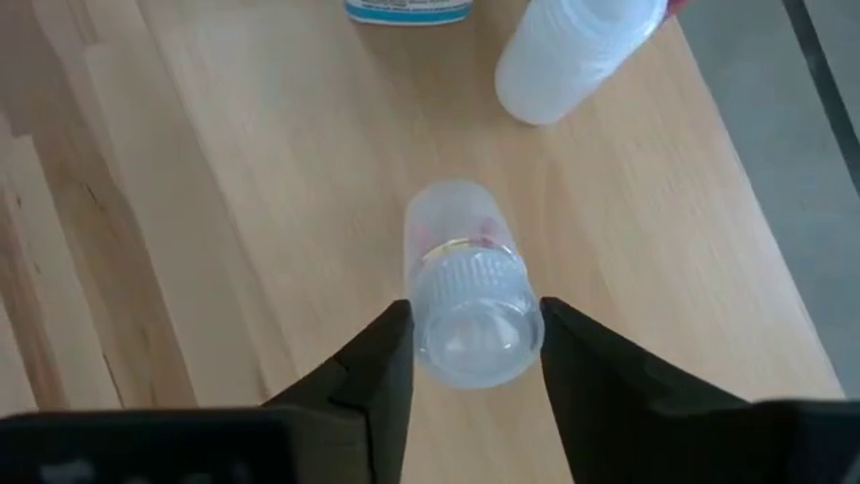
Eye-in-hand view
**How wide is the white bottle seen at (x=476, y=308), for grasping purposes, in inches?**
Looks like 1.1 inches.

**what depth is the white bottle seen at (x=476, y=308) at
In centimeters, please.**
Around 9.4 centimeters.

